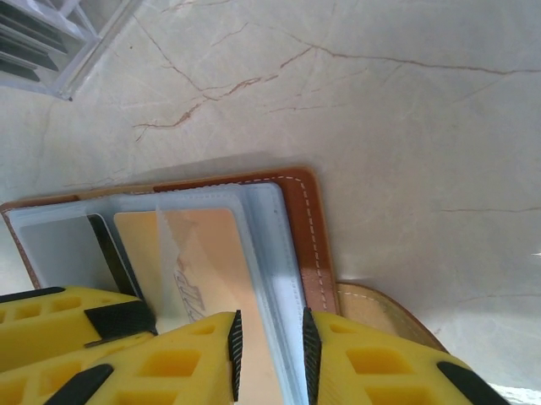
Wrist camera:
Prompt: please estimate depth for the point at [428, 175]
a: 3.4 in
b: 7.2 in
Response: a: 3.4 in

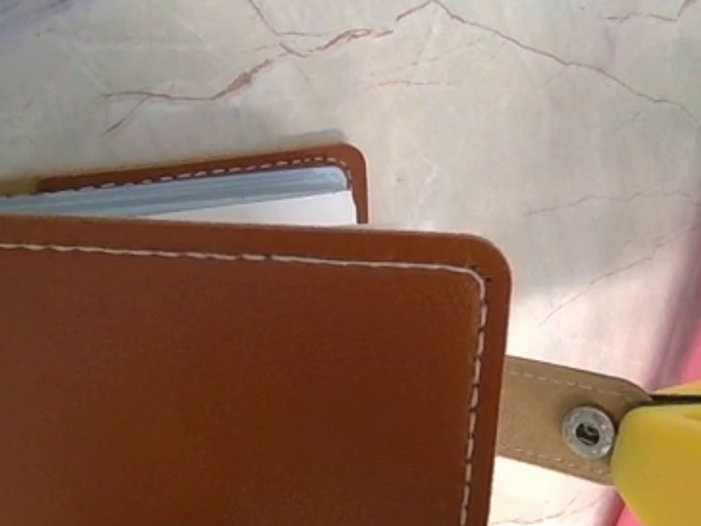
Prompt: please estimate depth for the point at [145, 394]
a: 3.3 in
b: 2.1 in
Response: a: 3.3 in

